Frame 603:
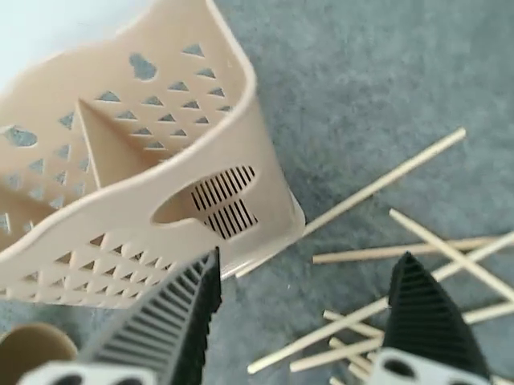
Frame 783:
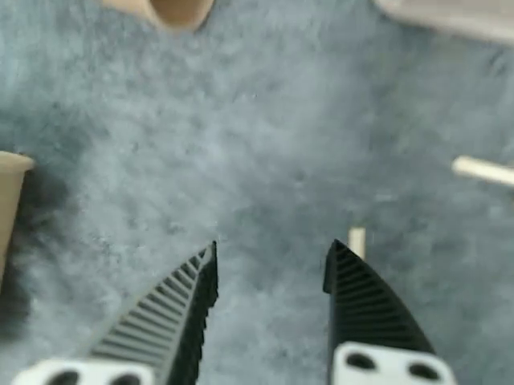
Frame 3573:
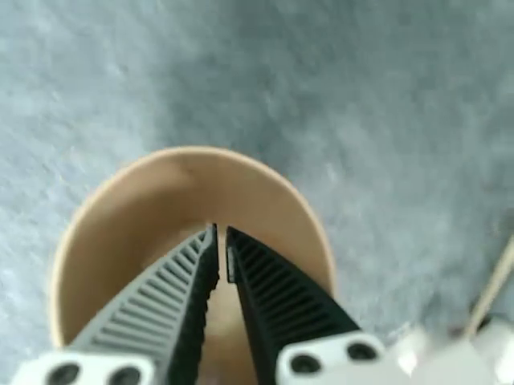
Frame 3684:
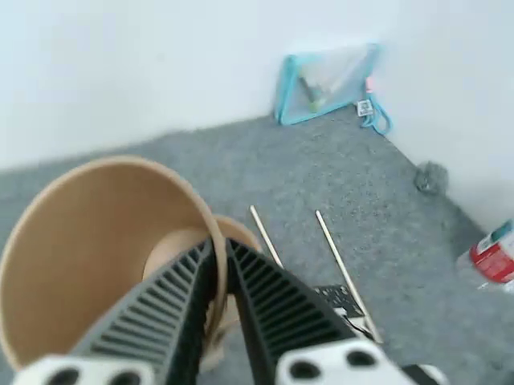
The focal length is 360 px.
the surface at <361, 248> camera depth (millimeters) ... 536
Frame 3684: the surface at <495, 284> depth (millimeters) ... 520
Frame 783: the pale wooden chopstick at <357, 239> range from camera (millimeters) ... 148
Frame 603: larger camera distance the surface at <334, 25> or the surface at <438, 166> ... surface at <334, 25>
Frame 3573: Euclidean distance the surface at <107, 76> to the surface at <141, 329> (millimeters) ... 100
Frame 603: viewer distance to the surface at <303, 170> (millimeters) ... 270
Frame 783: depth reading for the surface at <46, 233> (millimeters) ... 155
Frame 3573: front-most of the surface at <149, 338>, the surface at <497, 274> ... surface at <149, 338>
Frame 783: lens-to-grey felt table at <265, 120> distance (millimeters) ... 154
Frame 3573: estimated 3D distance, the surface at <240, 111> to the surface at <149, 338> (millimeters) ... 99
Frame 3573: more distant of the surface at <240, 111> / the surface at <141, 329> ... surface at <240, 111>
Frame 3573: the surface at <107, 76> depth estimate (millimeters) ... 141
